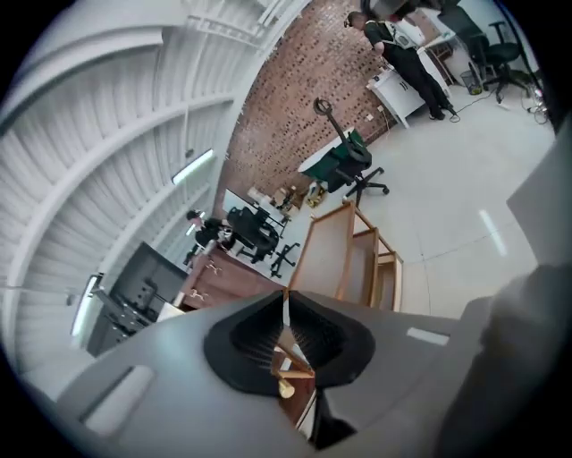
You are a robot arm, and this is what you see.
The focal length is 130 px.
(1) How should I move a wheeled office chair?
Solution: Roll it slowly by its backrest, keeping clear of cables on the floor.
(2) From where this photo was taken, how far away is the spot at pixel [275, 153] (centimeters)? A rough figure will do. Say it as you would aloud.
Solution: two hundred ninety-four centimetres
(3) Which is the closer of the two, the point at [344, 260] or the spot at pixel [365, 120]?
Solution: the point at [344, 260]
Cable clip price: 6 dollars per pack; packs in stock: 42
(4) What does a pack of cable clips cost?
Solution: 6 dollars
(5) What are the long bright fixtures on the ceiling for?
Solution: Lighting the room
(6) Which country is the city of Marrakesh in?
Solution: Marrakesh is in Morocco.
(7) Which of these is closer to the viewer: the brick wall at [295, 117] or the spot at pixel [290, 144]?
Solution: the brick wall at [295, 117]
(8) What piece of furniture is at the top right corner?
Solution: A black office chair
